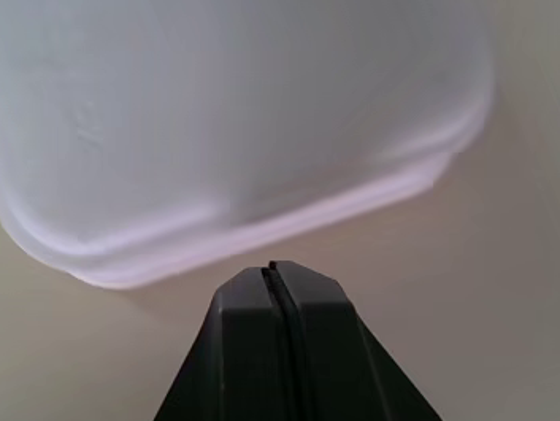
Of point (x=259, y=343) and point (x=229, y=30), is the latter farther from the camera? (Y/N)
Y

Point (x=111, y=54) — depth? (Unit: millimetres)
106 millimeters.

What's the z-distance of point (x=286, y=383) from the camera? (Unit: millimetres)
Close to 65 millimeters.

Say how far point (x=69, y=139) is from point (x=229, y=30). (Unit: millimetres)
32 millimeters

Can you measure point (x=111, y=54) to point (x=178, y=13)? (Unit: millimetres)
approx 15 millimeters

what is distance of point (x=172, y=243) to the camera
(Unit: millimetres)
Close to 102 millimeters.

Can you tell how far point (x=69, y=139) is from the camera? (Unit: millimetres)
Estimated at 103 millimeters.

